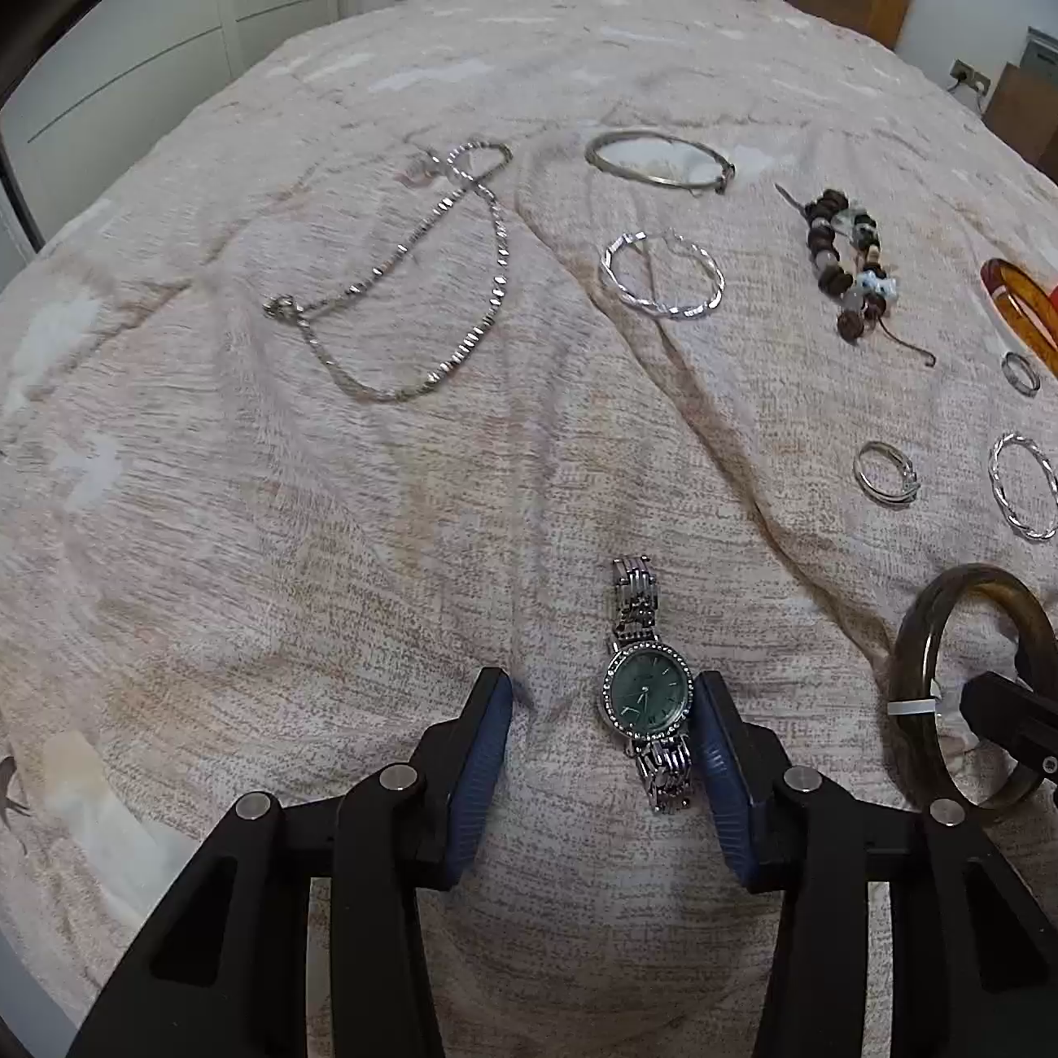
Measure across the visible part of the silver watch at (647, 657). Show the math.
Real span ≈ 4.4 cm
Endpoints: (643, 786), (651, 569)
Span in pixels = √((651 − 643)² + (786 − 569)²) = 217 px
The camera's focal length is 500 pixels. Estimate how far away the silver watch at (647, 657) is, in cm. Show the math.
Depth = focal length × real span / span in pixels = 500 × 4.4 / 217 = 10.1 cm
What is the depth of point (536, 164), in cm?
15.4
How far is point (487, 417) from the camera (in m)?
0.11
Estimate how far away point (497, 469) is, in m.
0.11
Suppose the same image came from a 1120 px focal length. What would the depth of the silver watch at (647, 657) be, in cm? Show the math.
Depth = focal length × real span / span in pixels = 1120 × 4.4 / 217 = 22.7 cm
